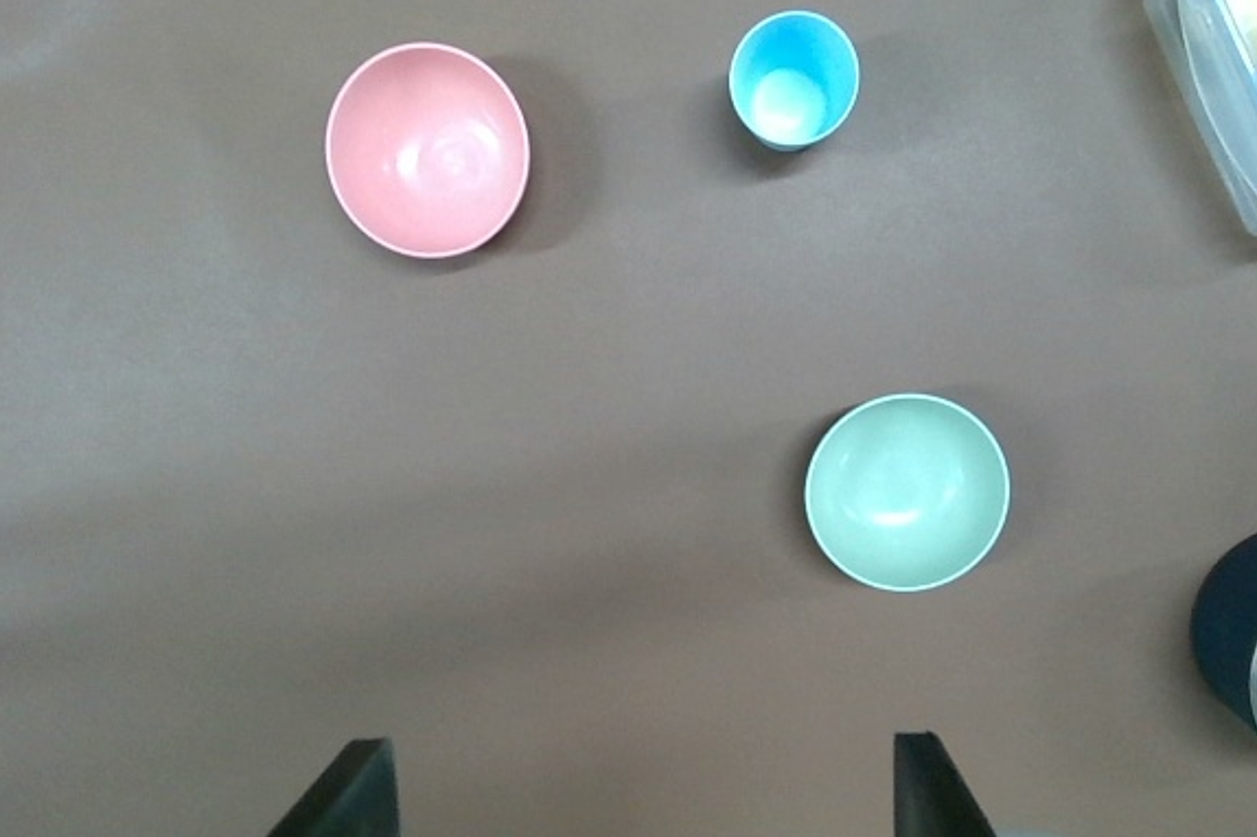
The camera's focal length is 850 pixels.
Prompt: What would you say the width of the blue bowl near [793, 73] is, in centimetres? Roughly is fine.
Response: Approx. 8 cm.

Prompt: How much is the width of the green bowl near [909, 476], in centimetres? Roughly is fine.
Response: Approx. 14 cm.

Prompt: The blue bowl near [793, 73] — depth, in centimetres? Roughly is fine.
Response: Approx. 57 cm.

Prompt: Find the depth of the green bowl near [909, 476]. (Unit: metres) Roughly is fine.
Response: Approx. 0.61 m.

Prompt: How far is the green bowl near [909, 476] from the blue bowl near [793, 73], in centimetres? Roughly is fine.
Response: Approx. 29 cm.

